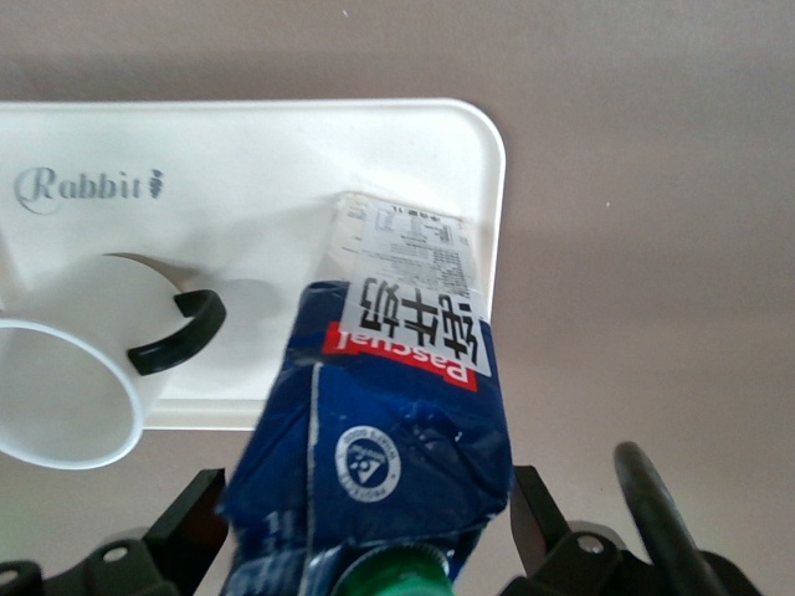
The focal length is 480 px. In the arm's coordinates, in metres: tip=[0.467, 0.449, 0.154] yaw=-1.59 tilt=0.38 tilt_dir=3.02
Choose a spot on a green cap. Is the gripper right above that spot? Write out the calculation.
Green cap: pixel (410, 570)
Where the gripper would land: (390, 279)
Offset right in the picture ≈ 0.014 m
Offset up in the picture ≈ 0.028 m, after correcting for the viewing angle (in raw pixels, the point is below the landing spot)
Picture right, in the arm's axes = (cos(yaw), sin(yaw)) = (cos(-1.59), sin(-1.59)) = (-0.019, -1.000)
Picture up, in the arm's axes = (-sin(yaw), cos(yaw)) = (1.000, -0.019)
Move = offset right · picture right + offset up · picture up = 0.014 · (-0.019, -1.000) + 0.028 · (1.000, -0.019) = (0.028, -0.015) m
Goal = tip + move = (0.467, 0.449) + (0.028, -0.015) = (0.495, 0.434) m
Distance to move = √(0.028² + (-0.015)²) = 0.032 m
Lined up (within 0.02 m)? 0.032 ≥ 0.02, so no
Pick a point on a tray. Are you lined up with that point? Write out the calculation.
Tray: pixel (216, 193)
Where the gripper would land: (390, 279)
Offset right in the picture ≈ -0.097 m
Offset up in the picture ≈ 0.056 m
Picture right, in the arm's axes = (cos(yaw), sin(yaw)) = (cos(-1.59), sin(-1.59)) = (-0.019, -1.000)
Picture up, in the arm's axes = (-sin(yaw), cos(yaw)) = (1.000, -0.019)
Move = offset right · picture right + offset up · picture up = -0.097 · (-0.019, -1.000) + 0.056 · (1.000, -0.019) = (0.058, 0.096) m
Goal = tip + move = (0.467, 0.449) + (0.058, 0.096) = (0.525, 0.545) m
Distance to move = √(0.058² + 0.096²) = 0.112 m
Lined up (within 0.02 m)? 0.112 ≥ 0.02, so no
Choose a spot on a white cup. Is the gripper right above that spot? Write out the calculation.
White cup: pixel (83, 347)
Where the gripper would land: (390, 279)
Offset right in the picture ≈ -0.136 m
Offset up in the picture ≈ 0.009 m, after correcting for the viewing angle (in raw pixels, the point is below the landing spot)
Picture right, in the arm's axes = (cos(yaw), sin(yaw)) = (cos(-1.59), sin(-1.59)) = (-0.019, -1.000)
Picture up, in the arm's axes = (-sin(yaw), cos(yaw)) = (1.000, -0.019)
Move = offset right · picture right + offset up · picture up = -0.136 · (-0.019, -1.000) + 0.009 · (1.000, -0.019) = (0.012, 0.136) m
Goal = tip + move = (0.467, 0.449) + (0.012, 0.136) = (0.479, 0.585) m
Distance to move = √(0.012² + 0.136²) = 0.137 m
Lined up (within 0.02 m)? 0.137 ≥ 0.02, so no
